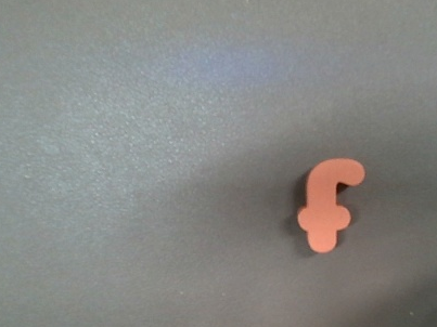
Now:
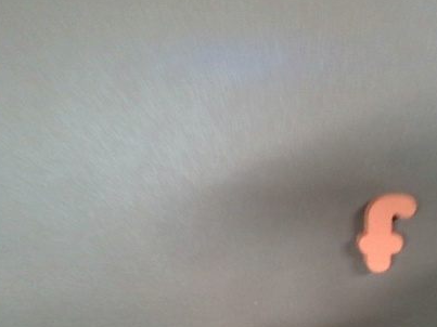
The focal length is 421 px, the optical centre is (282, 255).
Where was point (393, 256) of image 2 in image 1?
[339, 232]
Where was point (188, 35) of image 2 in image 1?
out of view
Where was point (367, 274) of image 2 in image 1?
[310, 256]
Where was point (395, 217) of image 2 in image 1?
[339, 185]
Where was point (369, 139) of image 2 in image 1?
[307, 92]
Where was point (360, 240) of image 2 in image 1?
[299, 214]
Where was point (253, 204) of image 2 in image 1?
[172, 174]
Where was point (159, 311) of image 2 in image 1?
[69, 304]
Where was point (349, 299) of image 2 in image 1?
[292, 286]
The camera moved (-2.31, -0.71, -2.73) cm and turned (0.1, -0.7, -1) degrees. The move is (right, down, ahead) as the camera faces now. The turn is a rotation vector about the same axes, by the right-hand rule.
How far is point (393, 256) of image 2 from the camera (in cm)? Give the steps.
Match in image 1: (339, 232)
Lens distortion: small
Without the rotation = (339, 232) rotated by (-0.1, 0.7, 1) degrees = (345, 234)
Parallax in x = 345 − 393 = -48 px
Pixels from centre = 345 − 282 = 63 px
Depth = (focal length × move right − pixels from centre × move ahead) ÷ parallax = (421 × (-2.31) − 63 × (-2.73)) ÷ (-48) = (-972.51 − (-171.99)) ÷ (-48) = -800.52 ÷ (-48) = 16.7 cm
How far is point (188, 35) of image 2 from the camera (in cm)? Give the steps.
Match in image 1: out of view, so can't triangulate
Depth by eye ≈ 15.7 cm
